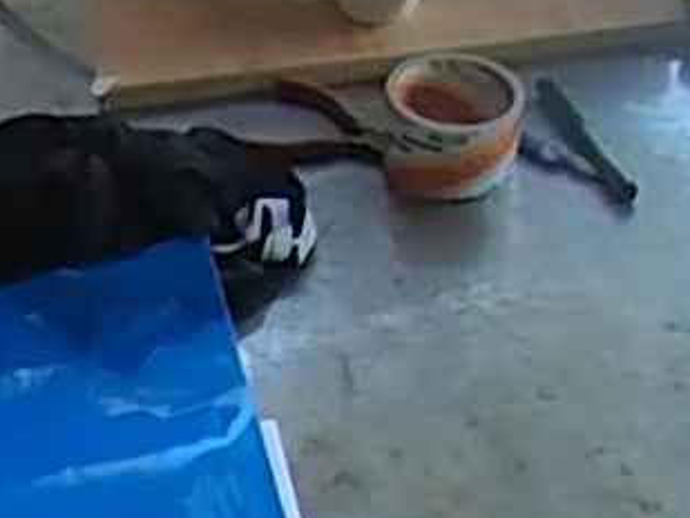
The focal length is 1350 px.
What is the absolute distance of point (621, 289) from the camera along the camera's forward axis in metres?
0.749

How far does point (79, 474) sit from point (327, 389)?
13.7cm

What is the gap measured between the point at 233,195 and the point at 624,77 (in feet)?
1.090

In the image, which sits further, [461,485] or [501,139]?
[501,139]

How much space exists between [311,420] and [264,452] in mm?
30

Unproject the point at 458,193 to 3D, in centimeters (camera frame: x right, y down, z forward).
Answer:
(6.9, -4.0, 82.0)

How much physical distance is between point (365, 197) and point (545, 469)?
0.835 feet

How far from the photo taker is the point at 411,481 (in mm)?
638

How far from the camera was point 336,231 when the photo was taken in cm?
80.8

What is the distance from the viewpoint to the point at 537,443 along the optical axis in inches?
25.69

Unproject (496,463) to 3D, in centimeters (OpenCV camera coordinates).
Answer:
(7.3, 9.8, 64.5)

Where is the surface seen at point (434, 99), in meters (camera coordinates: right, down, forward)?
(0.055, -0.099, 0.836)

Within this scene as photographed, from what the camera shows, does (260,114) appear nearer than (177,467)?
No

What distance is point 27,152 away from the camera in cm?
80.5

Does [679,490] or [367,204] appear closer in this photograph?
[679,490]

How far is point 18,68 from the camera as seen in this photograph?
1009 mm

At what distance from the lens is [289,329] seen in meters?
0.745

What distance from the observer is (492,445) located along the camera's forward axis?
0.653m

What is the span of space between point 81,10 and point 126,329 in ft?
1.484

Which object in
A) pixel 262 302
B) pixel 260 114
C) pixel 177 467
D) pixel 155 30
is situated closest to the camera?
pixel 177 467

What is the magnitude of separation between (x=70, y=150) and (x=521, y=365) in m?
0.295

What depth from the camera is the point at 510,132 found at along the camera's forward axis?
795 millimetres

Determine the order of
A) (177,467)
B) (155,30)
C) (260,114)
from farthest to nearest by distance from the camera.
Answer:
(155,30), (260,114), (177,467)
